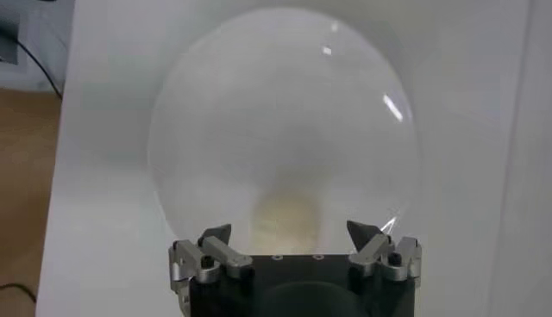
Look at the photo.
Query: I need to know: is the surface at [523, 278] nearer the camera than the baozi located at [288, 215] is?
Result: no
